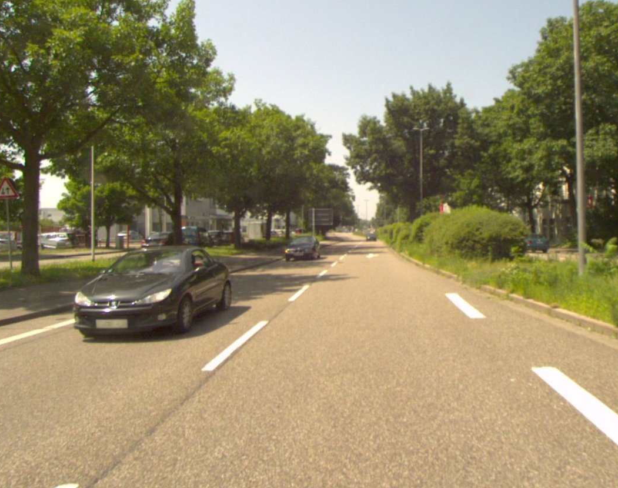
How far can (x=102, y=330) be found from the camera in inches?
324

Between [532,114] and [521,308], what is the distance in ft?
92.6

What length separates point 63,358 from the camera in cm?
810

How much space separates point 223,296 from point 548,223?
7002cm

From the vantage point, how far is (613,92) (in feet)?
95.3

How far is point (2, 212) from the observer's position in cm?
3296

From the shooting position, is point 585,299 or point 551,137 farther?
point 551,137

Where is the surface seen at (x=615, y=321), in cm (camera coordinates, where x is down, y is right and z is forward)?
(104, 418, 684)

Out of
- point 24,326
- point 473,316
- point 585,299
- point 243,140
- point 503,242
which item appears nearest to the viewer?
point 585,299

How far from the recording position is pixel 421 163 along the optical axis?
52468 millimetres

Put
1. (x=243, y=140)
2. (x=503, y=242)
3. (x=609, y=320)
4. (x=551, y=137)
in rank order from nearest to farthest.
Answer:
1. (x=609, y=320)
2. (x=503, y=242)
3. (x=243, y=140)
4. (x=551, y=137)

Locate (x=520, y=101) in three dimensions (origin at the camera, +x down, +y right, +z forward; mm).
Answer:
(-10408, 15748, 37459)

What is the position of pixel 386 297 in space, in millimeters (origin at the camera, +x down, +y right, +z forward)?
(1277, 1986, 12802)

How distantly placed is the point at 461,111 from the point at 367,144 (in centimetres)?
928

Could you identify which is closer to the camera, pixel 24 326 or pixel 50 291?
pixel 24 326

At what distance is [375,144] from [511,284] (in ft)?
119

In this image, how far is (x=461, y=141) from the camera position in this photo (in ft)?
143

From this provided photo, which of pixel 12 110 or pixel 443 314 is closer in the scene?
pixel 443 314

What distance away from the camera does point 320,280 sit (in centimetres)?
1770

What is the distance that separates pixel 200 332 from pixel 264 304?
336cm

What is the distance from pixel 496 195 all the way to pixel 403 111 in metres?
26.3

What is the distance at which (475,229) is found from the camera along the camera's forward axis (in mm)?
17909

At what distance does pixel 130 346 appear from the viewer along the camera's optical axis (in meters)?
8.53
